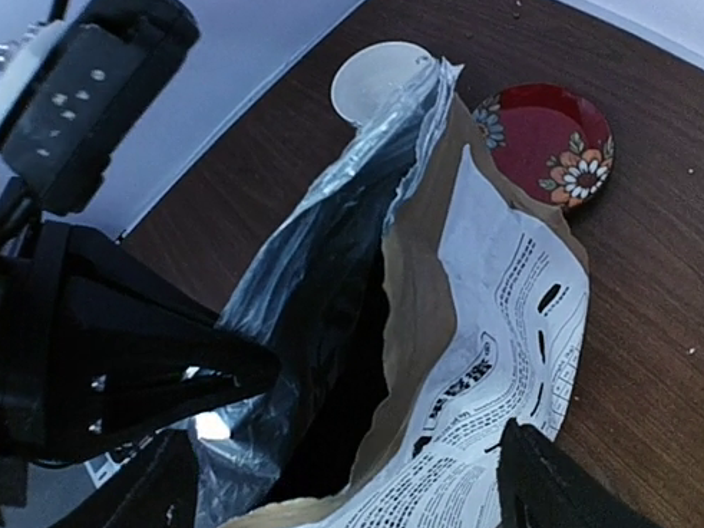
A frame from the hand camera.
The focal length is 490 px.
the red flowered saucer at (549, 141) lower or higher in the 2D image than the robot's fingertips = higher
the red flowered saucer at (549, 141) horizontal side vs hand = right
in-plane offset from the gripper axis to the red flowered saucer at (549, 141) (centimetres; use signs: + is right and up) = [21.3, -4.8]
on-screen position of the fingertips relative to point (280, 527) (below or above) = above
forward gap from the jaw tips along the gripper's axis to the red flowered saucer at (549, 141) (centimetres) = 38.6
